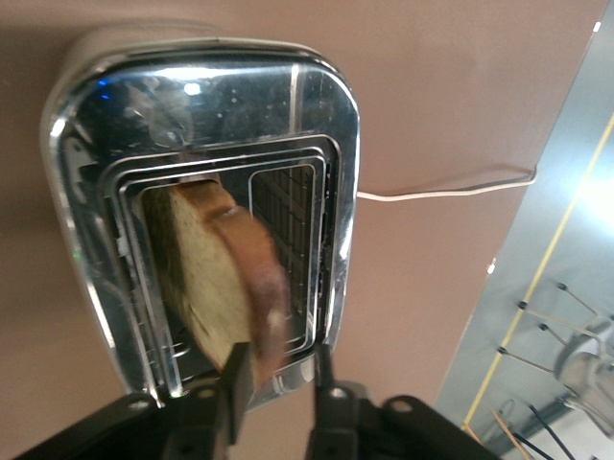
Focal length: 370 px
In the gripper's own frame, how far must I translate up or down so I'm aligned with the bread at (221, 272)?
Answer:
up: 0.040 m
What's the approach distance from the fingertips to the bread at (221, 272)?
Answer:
approx. 0.011 m
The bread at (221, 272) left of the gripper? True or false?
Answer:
true
